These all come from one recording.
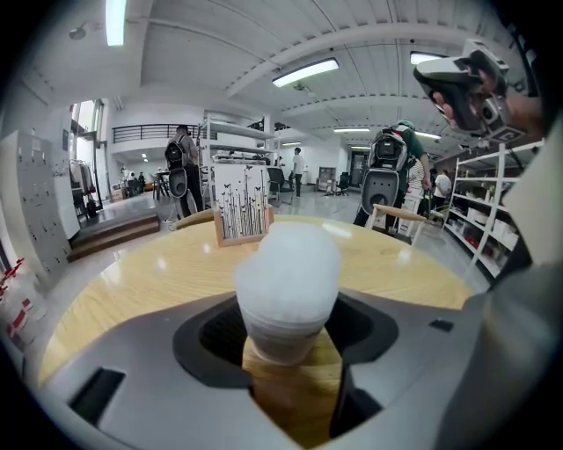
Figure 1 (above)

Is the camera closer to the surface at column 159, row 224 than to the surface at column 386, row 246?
No

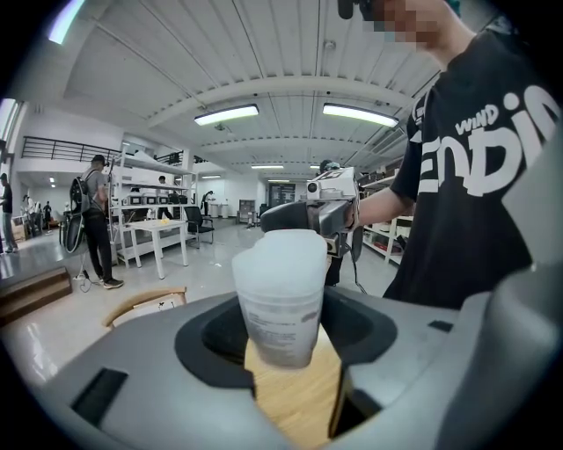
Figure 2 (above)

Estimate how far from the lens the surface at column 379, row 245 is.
The camera is 3.07 meters from the surface at column 379, row 245.

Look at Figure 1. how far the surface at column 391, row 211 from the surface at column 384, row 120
4.40 meters

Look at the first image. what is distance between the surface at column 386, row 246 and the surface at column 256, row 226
About 0.27 meters.

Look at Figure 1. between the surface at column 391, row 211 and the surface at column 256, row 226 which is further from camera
My answer is the surface at column 391, row 211.

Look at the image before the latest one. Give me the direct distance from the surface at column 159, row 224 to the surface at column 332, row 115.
Looks like 5.38 meters.

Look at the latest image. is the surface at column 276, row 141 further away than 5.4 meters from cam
No

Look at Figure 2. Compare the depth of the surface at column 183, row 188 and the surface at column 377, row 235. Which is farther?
I'd go with the surface at column 377, row 235.

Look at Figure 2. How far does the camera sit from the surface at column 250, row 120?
Depth: 2.42 meters.

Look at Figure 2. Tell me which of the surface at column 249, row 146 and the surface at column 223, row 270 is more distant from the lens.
The surface at column 249, row 146 is the more distant one.

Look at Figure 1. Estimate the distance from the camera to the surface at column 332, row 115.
Maybe 3.36 meters.

